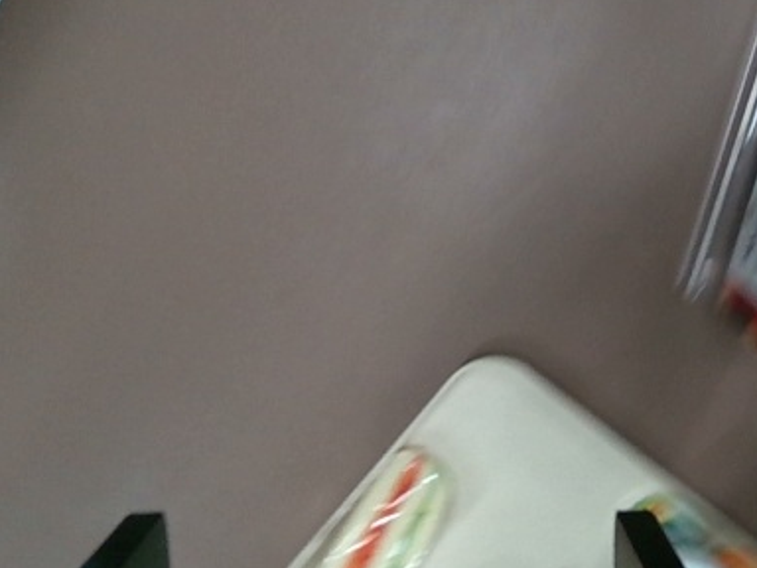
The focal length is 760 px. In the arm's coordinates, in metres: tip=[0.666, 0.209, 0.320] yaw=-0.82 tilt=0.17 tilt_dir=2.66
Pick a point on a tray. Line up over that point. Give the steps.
Tray: at (497, 425)
Where the gripper would land: (517, 245)
Gap right in the image ≈ -0.013 m
Gap up in the image ≈ -0.119 m
Image right, in the arm's axes = (cos(yaw), sin(yaw)) = (cos(-0.82), sin(-0.82)) = (0.682, -0.731)
Image up, in the arm's axes = (-sin(yaw), cos(yaw)) = (0.731, 0.682)
Move = gap right × image right + gap up × image up = -0.013 × (0.682, -0.731) + (-0.119) × (0.731, 0.682) = (-0.096, -0.072) m
New position = tip + move = (0.666, 0.209) + (-0.096, -0.072) = (0.570, 0.137) m
Length of the move = √((-0.096)² + (-0.072)²) = 0.120 m
Lined up before the move (within 0.02 m)? 0.120 ≥ 0.02, so no
